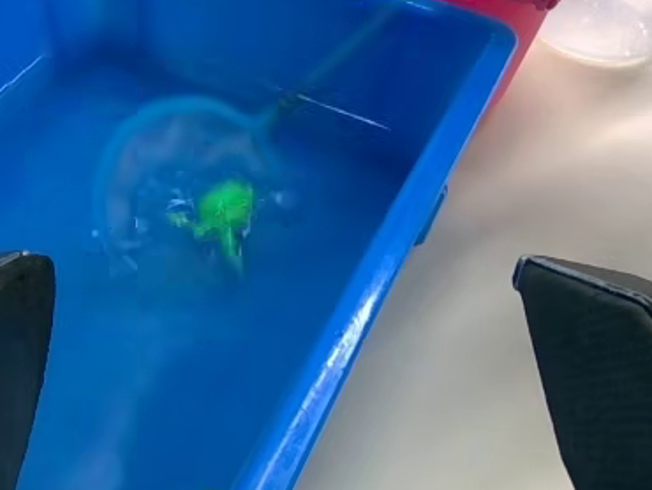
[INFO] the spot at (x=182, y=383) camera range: 212mm
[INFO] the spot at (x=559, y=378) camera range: 93mm
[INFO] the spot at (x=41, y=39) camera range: 277mm
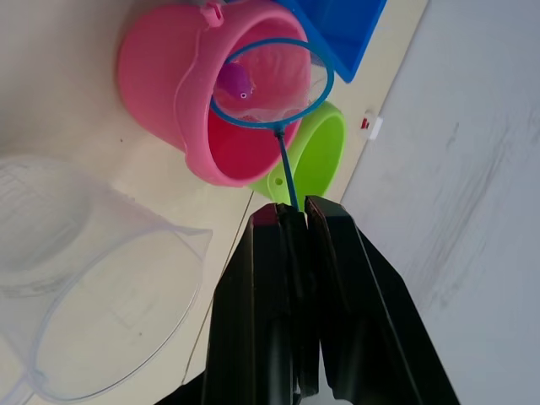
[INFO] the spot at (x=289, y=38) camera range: 197mm
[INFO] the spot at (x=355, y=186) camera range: 773mm
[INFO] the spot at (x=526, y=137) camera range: 612mm
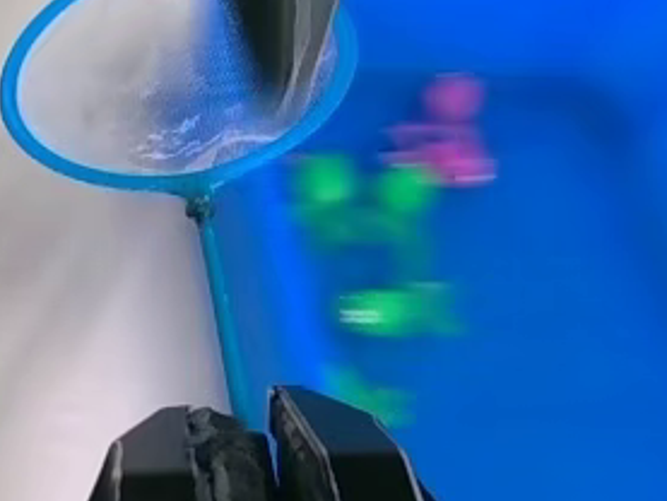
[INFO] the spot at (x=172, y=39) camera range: 197mm
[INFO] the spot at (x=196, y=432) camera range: 80mm
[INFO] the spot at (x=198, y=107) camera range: 191mm
